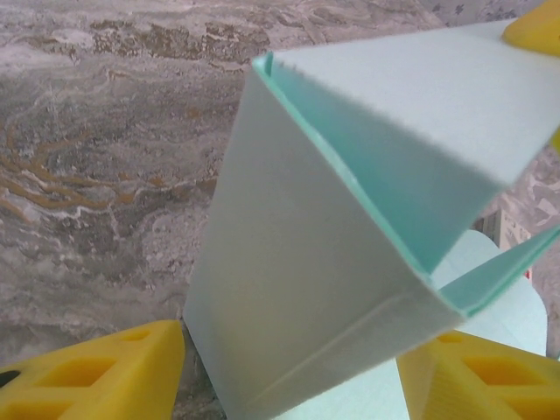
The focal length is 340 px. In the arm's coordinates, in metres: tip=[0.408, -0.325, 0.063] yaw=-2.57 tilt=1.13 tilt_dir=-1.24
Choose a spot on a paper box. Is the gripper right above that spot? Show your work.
Paper box: at (289, 263)
Going straight down, the gripper lands at: (236, 369)
Error right in the picture ≈ -0.019 m (as if seen from straight overhead; perspective puts the point's pixel right of the landing spot)
Error up in the picture ≈ -0.001 m
Picture right, in the arm's axes = (cos(yaw), sin(yaw)) = (cos(-2.57), sin(-2.57)) = (-0.841, -0.541)
Picture up, in the arm's axes = (-sin(yaw), cos(yaw)) = (0.541, -0.841)
Move = error right × picture right + error up × picture up = -0.019 × (-0.841, -0.541) + (-0.001) × (0.541, -0.841) = (0.015, 0.011) m
Target = tip + move = (0.408, -0.325) + (0.015, 0.011) = (0.423, -0.314) m
Length of the move = √(0.015² + 0.011²) = 0.019 m
Lined up (within 0.02 m)? 0.019 < 0.02, so yes
